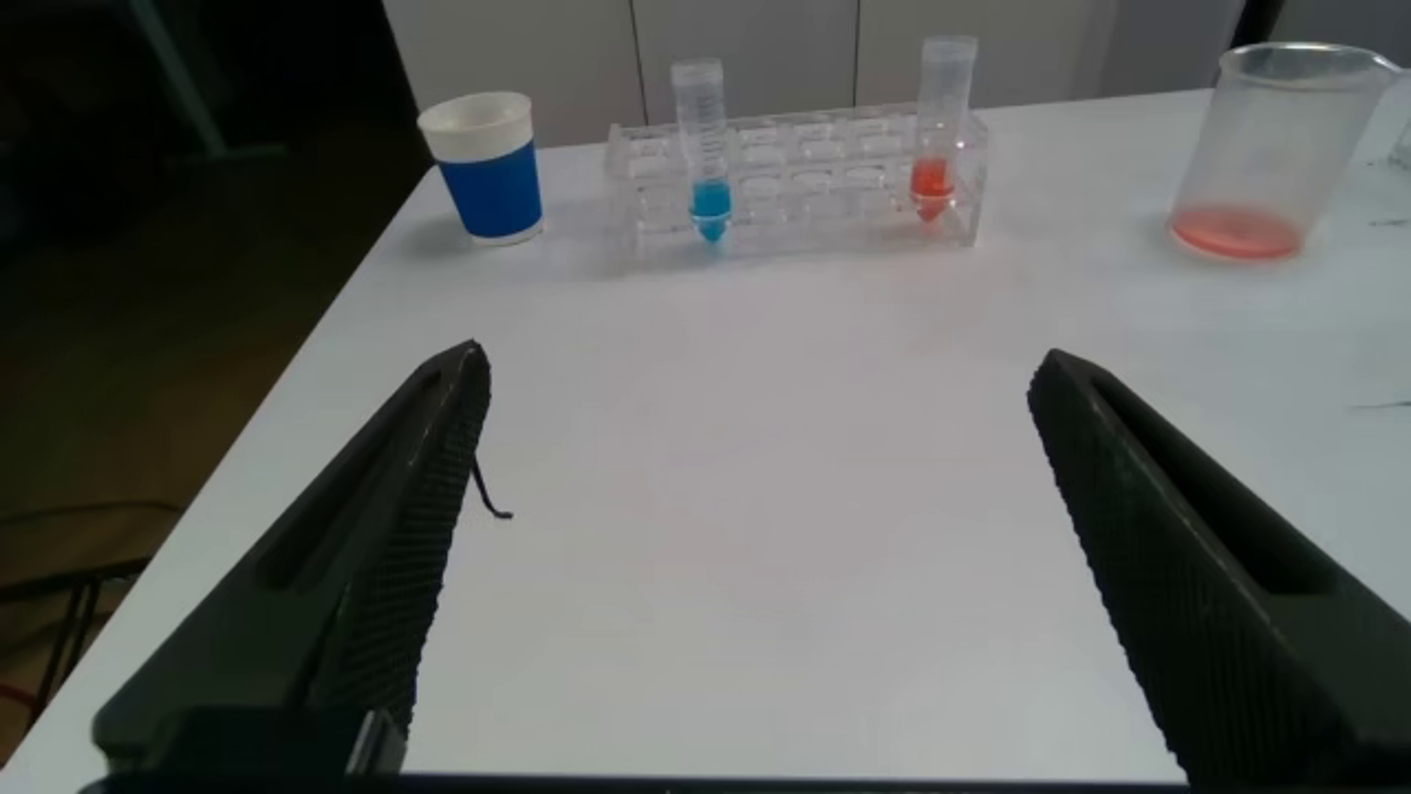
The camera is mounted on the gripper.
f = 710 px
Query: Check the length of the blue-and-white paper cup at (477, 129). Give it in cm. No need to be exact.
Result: ~11 centimetres.
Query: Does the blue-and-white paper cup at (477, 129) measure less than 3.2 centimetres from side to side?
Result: No.
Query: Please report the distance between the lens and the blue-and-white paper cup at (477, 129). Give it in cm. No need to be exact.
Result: ~47 centimetres.
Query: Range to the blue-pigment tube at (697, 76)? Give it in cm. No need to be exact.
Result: ~44 centimetres.
